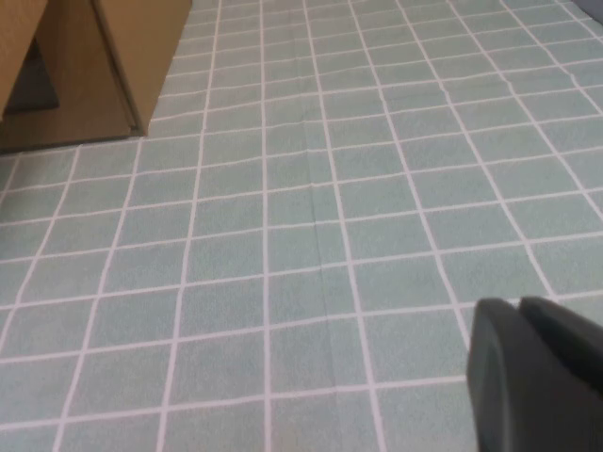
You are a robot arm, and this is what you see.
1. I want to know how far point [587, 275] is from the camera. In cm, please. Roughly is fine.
28 centimeters.
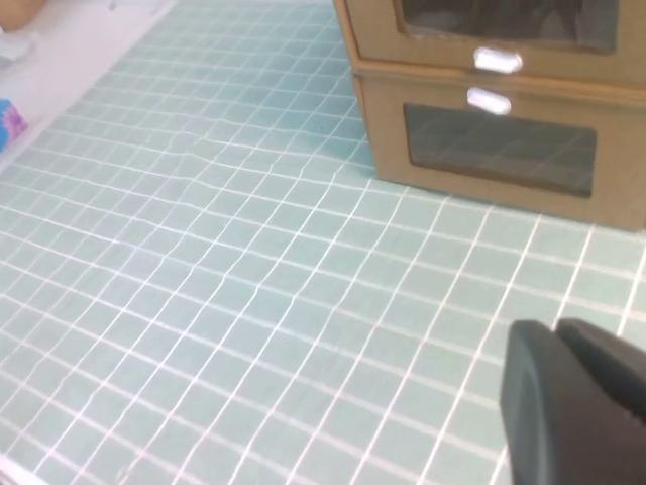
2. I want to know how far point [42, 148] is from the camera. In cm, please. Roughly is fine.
97 centimeters.
